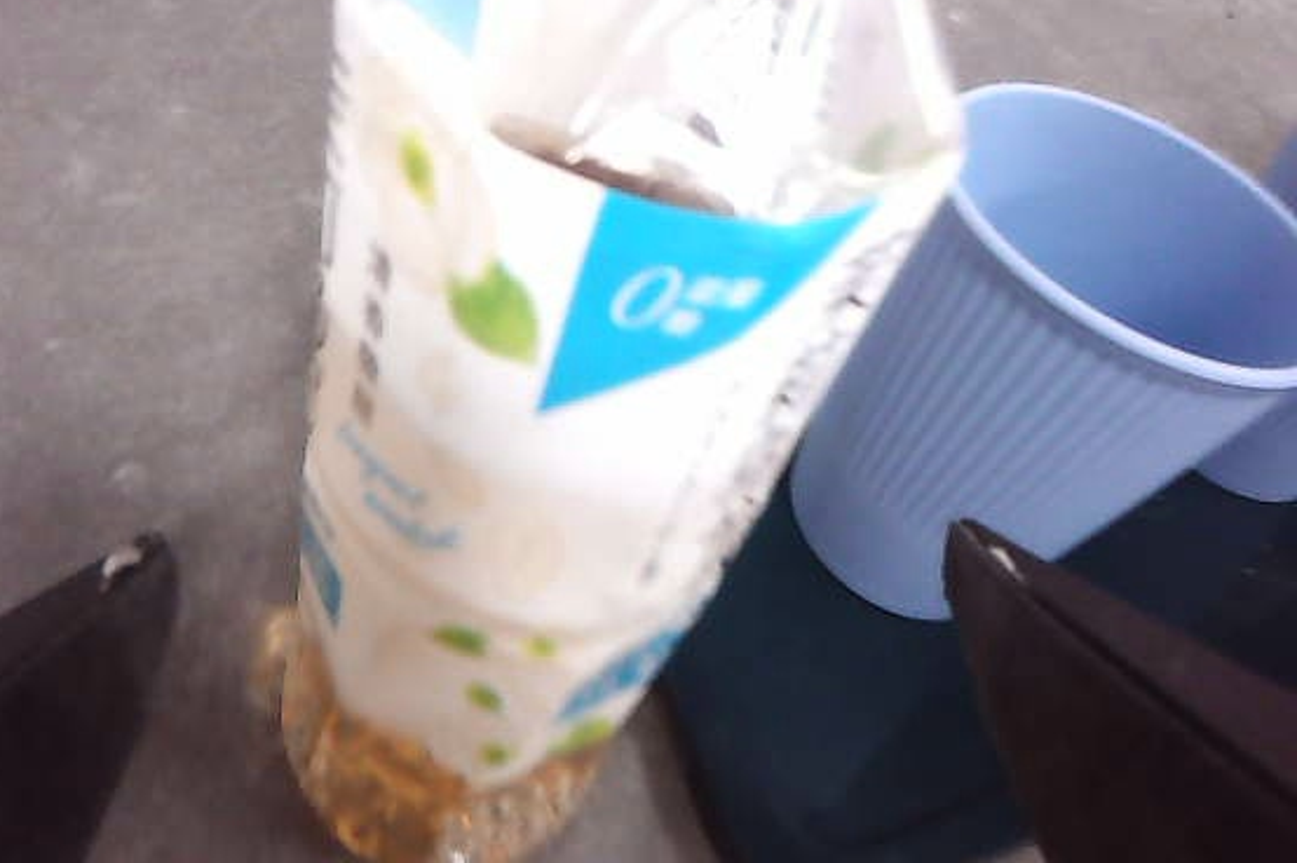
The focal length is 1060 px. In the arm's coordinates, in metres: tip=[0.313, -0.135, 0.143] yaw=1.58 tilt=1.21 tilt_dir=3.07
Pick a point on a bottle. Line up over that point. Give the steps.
Bottle: pixel (571, 327)
Where the gripper would land: (572, 557)
Offset right in the picture ≈ -0.007 m
Offset up in the picture ≈ -0.002 m
Picture right, in the arm's axes = (cos(yaw), sin(yaw)) = (cos(1.58), sin(1.58)) = (-0.009, 1.000)
Picture up, in the arm's axes = (-sin(yaw), cos(yaw)) = (-1.000, -0.009)
Move = offset right · picture right + offset up · picture up = -0.007 · (-0.009, 1.000) + (-0.002) · (-1.000, -0.009) = (0.002, -0.007) m
New position = tip + move = (0.313, -0.135) + (0.002, -0.007) = (0.315, -0.142) m
Distance to move = √(0.002² + (-0.007)²) = 0.007 m
Lined up to begin with (within 0.02 m)? 0.007 < 0.02, so yes
